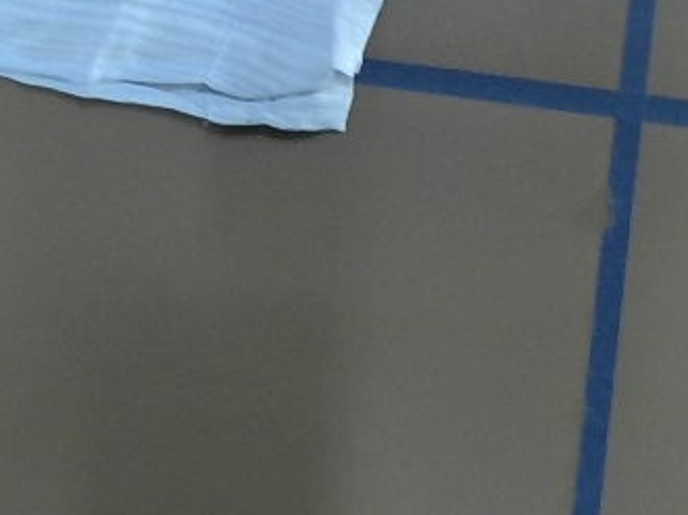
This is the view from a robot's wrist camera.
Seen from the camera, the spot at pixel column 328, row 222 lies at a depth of 345 mm.
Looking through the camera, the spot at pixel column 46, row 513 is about 346 mm away.
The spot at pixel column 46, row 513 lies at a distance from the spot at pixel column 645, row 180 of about 240 mm.
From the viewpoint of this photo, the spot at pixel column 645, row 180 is 340 mm away.
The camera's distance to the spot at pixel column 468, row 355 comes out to 341 mm.
